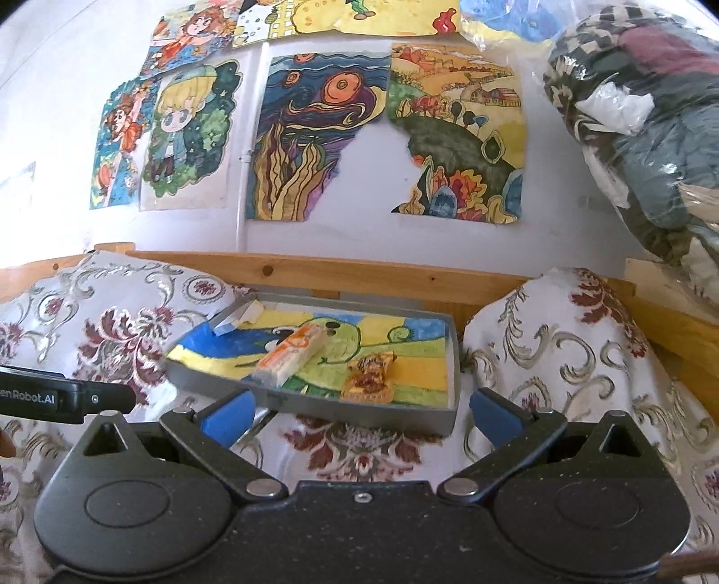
camera-nearest of the point at [400, 84] and the point at [134, 121]: The point at [400, 84]
camera-to-point at [153, 126] distance: 61.0 centimeters
the point at [266, 506] z distance from camera: 5.0 centimeters
the point at [356, 45] camera distance: 52.3 centimeters
depth order the point at [329, 387] vs the point at [153, 450] - farther: The point at [329, 387]
the point at [356, 45] → the point at [400, 84] length: 13.6 centimeters
